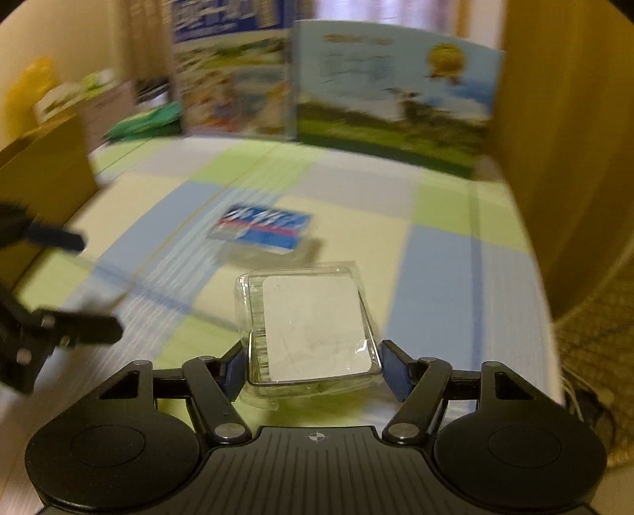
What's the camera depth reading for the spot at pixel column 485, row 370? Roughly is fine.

The camera is 78 mm from the spot at pixel column 485, row 370.

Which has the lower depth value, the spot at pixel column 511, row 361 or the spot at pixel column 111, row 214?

Going with the spot at pixel column 511, row 361.

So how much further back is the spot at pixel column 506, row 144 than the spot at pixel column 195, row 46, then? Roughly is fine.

Close to 81 mm.

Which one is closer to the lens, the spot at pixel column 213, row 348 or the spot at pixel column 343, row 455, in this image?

the spot at pixel column 343, row 455

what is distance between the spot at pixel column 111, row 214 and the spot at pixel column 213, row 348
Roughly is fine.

About 255 mm.

